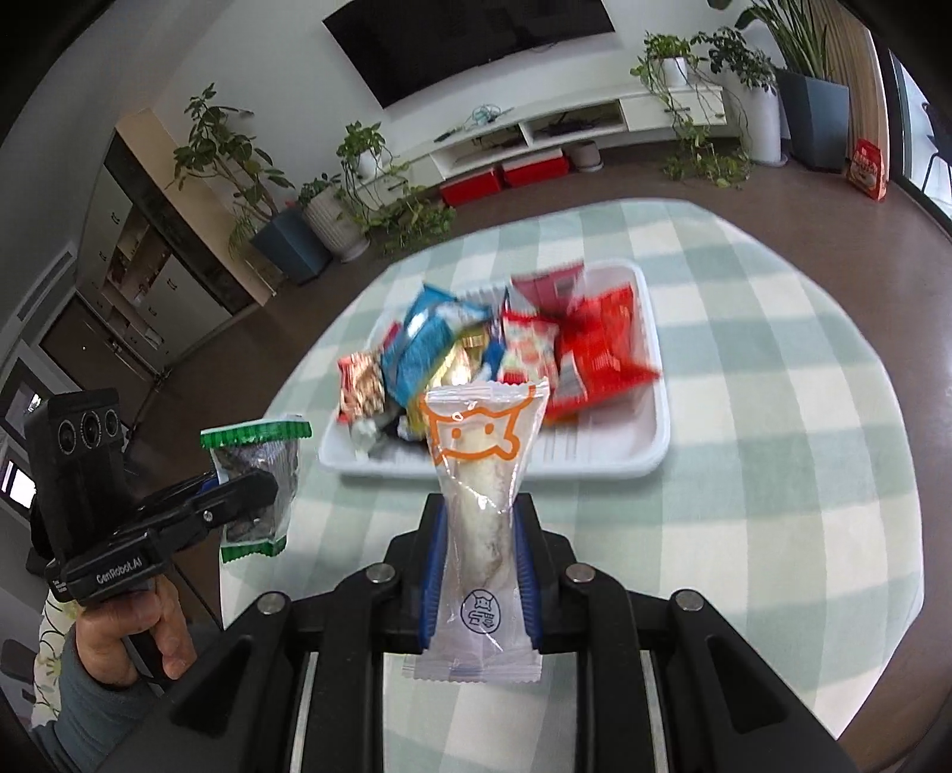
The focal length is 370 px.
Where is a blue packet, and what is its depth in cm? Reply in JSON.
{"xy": [438, 315], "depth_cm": 27.4}
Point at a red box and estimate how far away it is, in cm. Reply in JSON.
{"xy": [474, 186], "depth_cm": 163.5}
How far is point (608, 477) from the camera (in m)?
0.214
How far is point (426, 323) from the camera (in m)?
0.276
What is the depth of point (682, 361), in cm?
23.4
